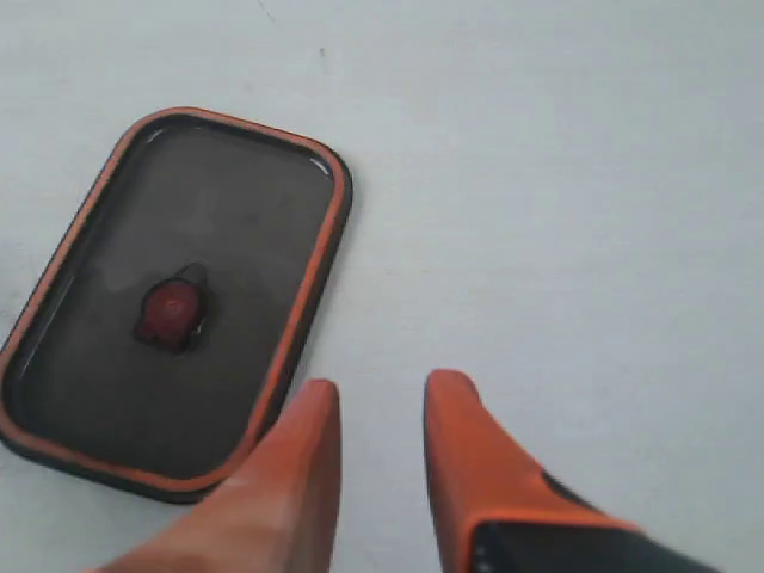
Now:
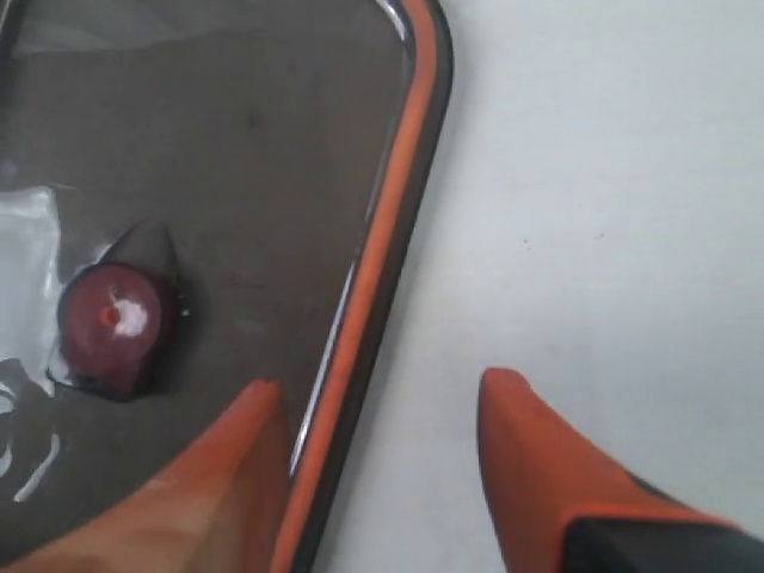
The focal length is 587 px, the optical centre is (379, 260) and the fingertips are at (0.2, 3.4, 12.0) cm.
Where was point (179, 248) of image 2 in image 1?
[209, 277]
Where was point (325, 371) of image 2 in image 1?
[279, 343]
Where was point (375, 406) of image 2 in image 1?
[305, 367]
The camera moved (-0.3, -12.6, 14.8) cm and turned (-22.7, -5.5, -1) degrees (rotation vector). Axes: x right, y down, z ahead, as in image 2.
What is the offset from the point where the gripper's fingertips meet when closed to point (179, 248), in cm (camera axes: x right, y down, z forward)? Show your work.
Match in image 1: (209, 277)
Lens distortion: small
Without the rotation = (209, 277) rotated by (22.7, 5.5, 1) degrees = (261, 34)
Parallax in y = 34 - 248 = -214 px
Pixels from centre = 34 - 260 = -226 px
Depth = (focal length * move down - pixels from centre * move ahead) / parallax = (587 * (-12.6) - (-226) * 14.8) / (-214) = (-7396.2 - (-3344.8)) / (-214) = -4051.4 / (-214) = 18.9 cm
Right of the camera = (x - centre x) * depth / focal length = (179 - 379) * 18.9 / 587 = -6.4 cm
Down from the camera = (y - centre y) * depth / focal length = (248 - 260) * 18.9 / 587 = -0.4 cm
Offset = (right, down, depth) - fingertips = (-6.4, -0.4, 18.9) - (0.2, 3.4, 12.0) = (-6.6, -3.8, 6.9) cm
Between the fingers? no
